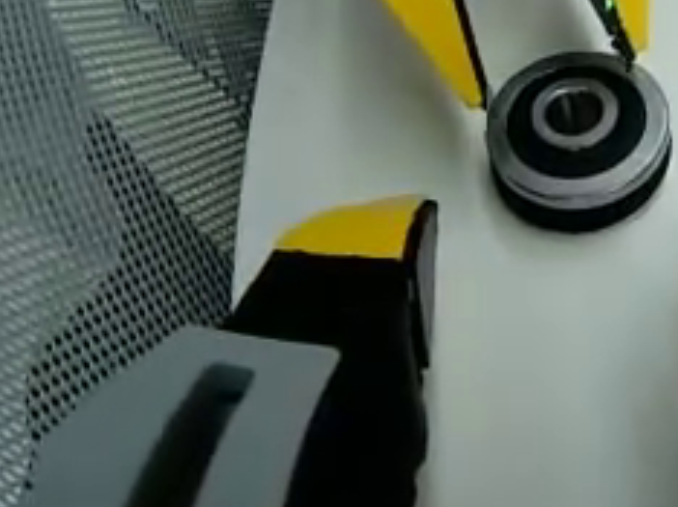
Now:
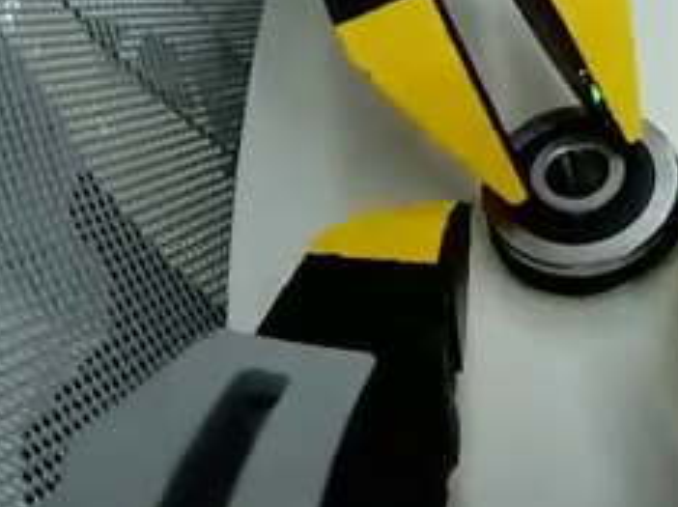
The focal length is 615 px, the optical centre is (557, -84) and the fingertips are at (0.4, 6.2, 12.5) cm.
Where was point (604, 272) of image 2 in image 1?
[595, 206]
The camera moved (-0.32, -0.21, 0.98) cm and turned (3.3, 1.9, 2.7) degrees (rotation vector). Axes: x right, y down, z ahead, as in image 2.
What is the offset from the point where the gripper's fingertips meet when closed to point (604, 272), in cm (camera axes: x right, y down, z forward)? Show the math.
Same point in image 1: (595, 206)
Lens distortion: too large to triangulate
Depth ~ 10.4 cm
Right of the camera ~ 0.9 cm
Down from the camera ~ 6.9 cm
From the fingertips = (right, down, depth) - fingertips = (0.9, 6.9, 10.4) - (0.4, 6.2, 12.5) = (0.5, 0.7, -2.1) cm
Is that point where the fingertips would close? yes
